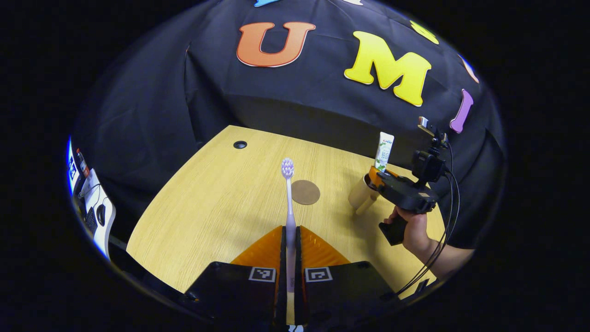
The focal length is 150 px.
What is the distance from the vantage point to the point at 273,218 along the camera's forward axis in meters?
0.34

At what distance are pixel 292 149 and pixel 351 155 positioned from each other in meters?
0.28

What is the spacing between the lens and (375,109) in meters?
0.51

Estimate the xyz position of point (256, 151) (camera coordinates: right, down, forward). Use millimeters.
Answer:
(-151, -83, 561)

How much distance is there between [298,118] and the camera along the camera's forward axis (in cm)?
61.9

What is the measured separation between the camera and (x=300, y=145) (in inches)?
25.42

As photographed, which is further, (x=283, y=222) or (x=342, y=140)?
(x=342, y=140)

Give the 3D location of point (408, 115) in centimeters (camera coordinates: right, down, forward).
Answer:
(51.2, -27.5, 47.7)

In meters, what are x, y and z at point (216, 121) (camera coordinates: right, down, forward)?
(-0.421, -0.294, 0.684)

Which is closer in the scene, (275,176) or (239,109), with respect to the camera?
(275,176)

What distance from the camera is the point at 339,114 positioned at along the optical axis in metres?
0.57

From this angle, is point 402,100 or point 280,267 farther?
point 402,100

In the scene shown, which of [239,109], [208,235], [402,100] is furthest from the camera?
[239,109]

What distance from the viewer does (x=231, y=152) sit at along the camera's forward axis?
528 millimetres

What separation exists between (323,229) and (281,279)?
0.29 m

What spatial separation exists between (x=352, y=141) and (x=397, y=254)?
574mm

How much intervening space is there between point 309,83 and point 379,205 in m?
0.58

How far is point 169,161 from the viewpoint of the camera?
60.7 centimetres

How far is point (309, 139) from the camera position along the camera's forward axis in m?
0.70

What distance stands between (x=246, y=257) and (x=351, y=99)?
0.64 metres

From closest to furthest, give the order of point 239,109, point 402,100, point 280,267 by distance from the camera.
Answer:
point 280,267 → point 402,100 → point 239,109

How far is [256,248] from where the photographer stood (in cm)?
9.9

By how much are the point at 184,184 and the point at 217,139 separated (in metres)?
0.29
